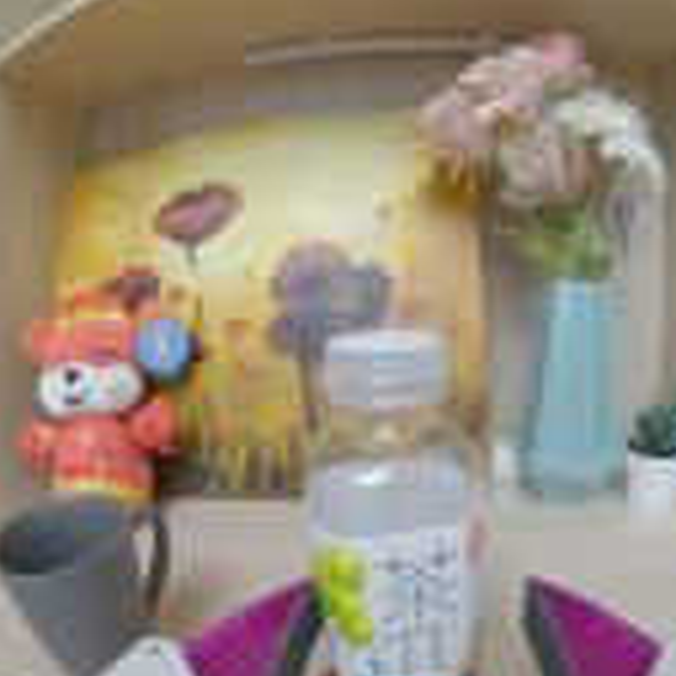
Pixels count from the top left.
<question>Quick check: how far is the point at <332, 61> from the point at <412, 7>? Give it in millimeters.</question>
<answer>132 millimeters.</answer>
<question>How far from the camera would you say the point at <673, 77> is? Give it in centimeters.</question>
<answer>36.6 centimeters.</answer>
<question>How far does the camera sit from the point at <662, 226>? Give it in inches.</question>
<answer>17.7 inches.</answer>
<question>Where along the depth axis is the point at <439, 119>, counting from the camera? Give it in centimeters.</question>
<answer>33.7 centimeters.</answer>
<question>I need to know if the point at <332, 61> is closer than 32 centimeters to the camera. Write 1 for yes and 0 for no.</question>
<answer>0</answer>
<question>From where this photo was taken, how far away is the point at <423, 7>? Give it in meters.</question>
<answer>0.386 meters.</answer>
